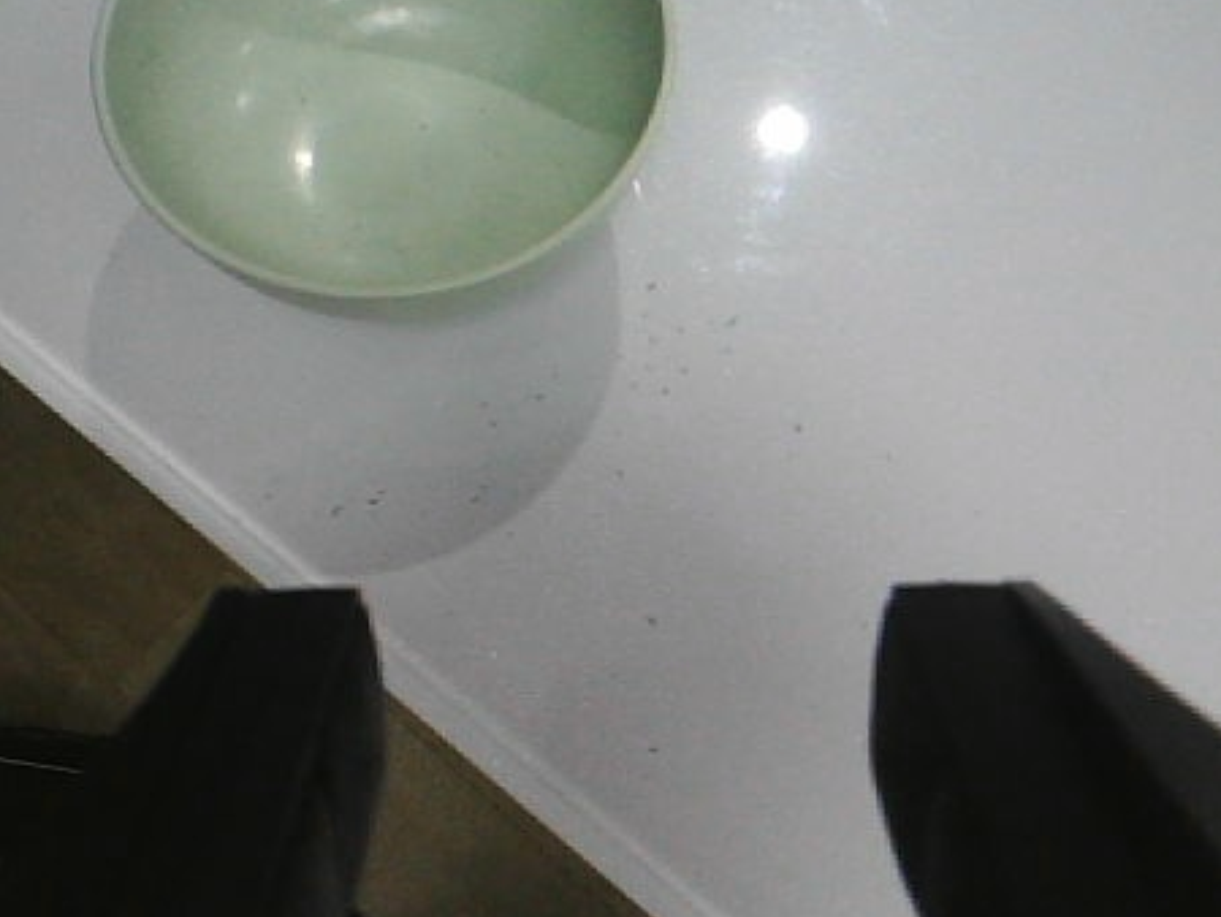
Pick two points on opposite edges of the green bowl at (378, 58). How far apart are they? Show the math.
Actual size ≈ 12.9 cm
Opposite edges: (96, 59), (663, 59)
Size in pixels = 663 - 96 = 567 px
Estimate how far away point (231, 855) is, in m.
0.080
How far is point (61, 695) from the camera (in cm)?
107.6
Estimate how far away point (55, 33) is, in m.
0.385
